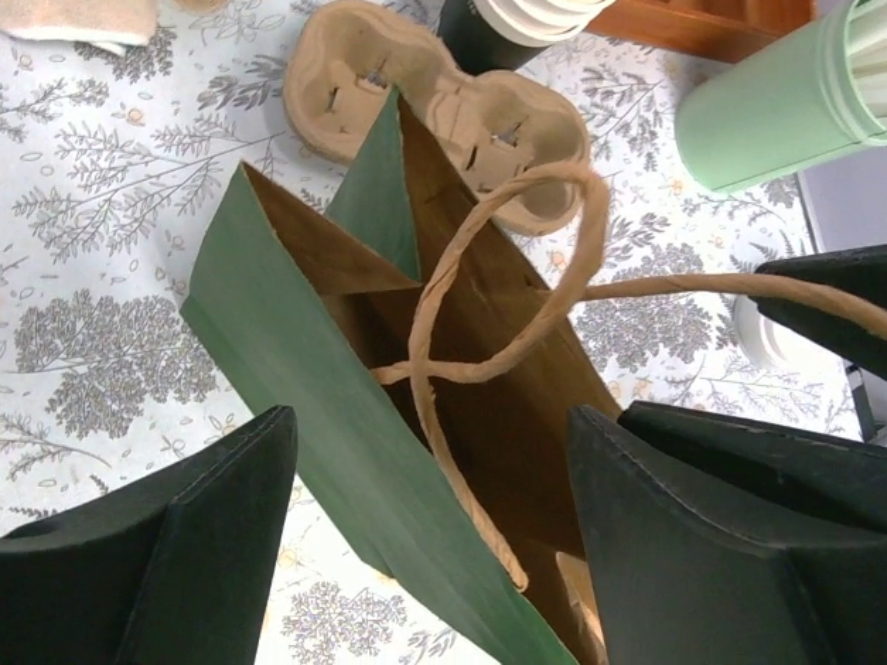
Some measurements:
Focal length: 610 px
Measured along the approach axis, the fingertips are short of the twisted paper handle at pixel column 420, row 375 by 0.2 inches.
